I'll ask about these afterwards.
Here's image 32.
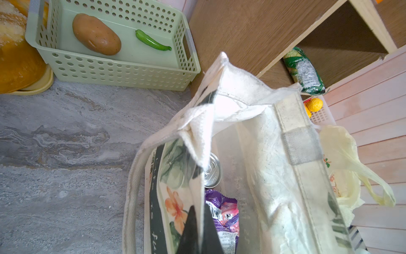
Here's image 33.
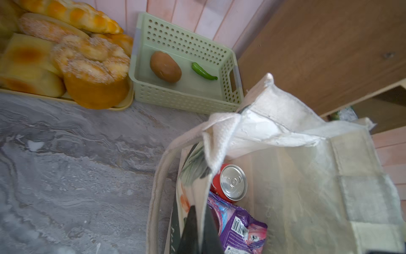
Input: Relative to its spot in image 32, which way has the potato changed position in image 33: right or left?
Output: Right
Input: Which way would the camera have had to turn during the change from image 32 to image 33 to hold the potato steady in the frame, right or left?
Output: Right
